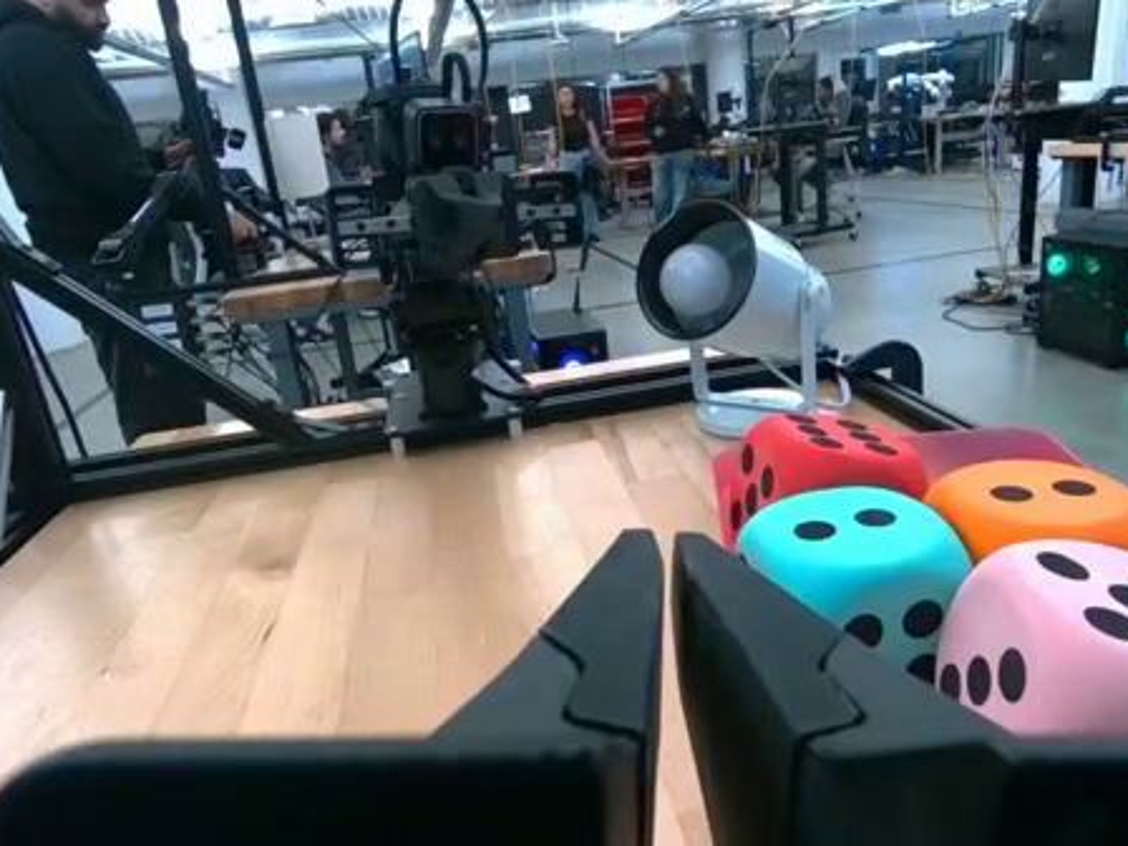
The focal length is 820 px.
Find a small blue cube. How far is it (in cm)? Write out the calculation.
Pixel: (847, 545)
Edges: (781, 501), (947, 607)
Apparent size = √((947 − 781)² + (607 − 501)²) = 197 px
Real size ≈ 8.0 cm
Distance from the camera = focal length × real size ÷ apparent size = 820 × 8.0 ÷ 197 = 33.3 cm
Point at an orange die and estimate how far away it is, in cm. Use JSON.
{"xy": [1010, 504], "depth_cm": 33.9}
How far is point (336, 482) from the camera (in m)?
0.683
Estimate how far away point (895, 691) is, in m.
0.064
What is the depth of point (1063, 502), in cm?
33.5
